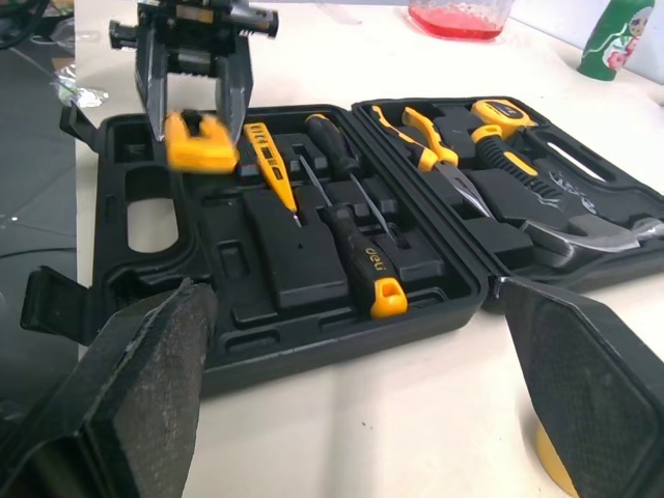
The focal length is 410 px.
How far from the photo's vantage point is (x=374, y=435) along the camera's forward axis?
0.177 m

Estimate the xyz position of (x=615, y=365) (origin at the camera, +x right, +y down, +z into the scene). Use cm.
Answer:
(4.3, 1.8, 6.2)

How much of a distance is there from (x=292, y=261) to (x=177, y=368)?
0.147 metres

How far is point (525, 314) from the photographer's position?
0.090m

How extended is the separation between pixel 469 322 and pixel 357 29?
0.595 m

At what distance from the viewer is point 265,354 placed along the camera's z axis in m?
0.176

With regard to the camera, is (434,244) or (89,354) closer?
(89,354)

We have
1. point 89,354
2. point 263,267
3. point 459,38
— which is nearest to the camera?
point 89,354

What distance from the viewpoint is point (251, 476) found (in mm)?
158

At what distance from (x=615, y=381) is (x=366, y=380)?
0.467 ft

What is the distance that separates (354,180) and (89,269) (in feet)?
0.563

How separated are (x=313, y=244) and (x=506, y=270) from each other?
107 mm

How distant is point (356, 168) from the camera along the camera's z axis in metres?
0.293

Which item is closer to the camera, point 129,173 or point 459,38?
point 129,173

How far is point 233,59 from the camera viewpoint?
0.805 feet

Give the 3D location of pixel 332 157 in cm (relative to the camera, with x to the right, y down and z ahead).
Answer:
(0.1, -6.7, 30.5)

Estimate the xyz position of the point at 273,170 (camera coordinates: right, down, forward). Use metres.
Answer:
(-0.039, -0.053, 0.283)

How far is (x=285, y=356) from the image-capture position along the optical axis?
179mm

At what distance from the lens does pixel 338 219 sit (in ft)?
0.811

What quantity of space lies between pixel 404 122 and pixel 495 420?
276 millimetres

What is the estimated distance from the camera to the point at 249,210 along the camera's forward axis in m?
0.249

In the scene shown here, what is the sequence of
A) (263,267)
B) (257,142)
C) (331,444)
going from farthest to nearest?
(257,142), (263,267), (331,444)

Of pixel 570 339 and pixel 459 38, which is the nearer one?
pixel 570 339
